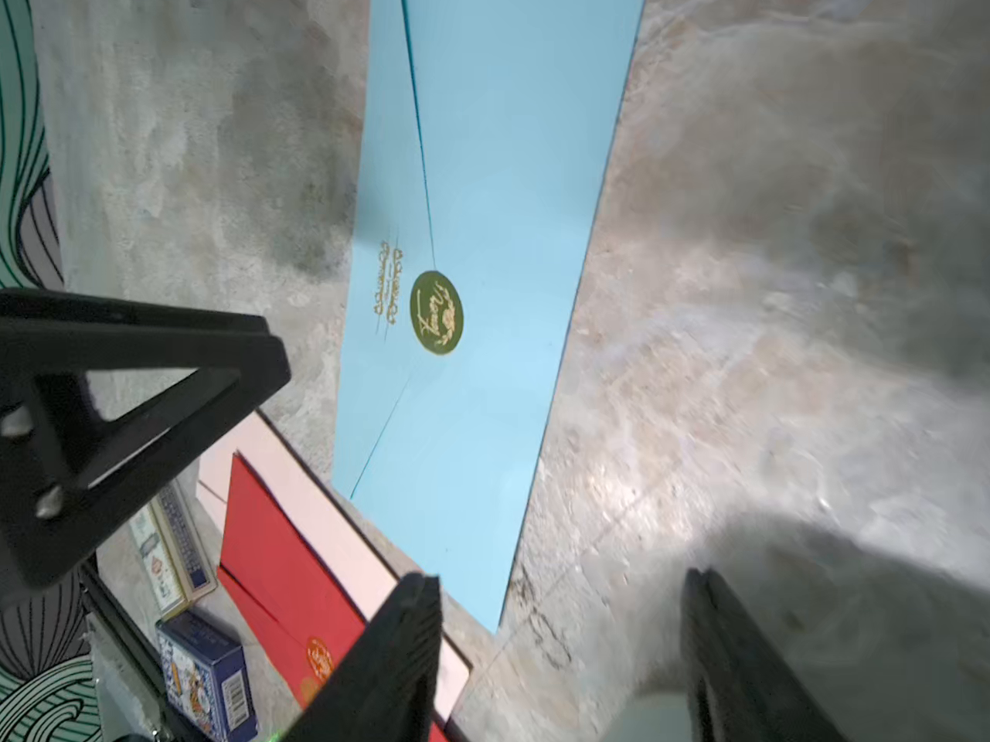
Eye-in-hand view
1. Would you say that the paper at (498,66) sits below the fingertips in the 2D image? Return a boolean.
False
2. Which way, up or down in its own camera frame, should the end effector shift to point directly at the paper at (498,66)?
Up
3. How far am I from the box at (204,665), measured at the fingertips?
0.373 metres
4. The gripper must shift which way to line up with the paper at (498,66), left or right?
Left
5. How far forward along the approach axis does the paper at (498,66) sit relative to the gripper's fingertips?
0.118 metres
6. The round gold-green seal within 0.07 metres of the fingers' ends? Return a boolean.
False
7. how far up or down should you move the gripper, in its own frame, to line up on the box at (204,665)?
0.261 metres down
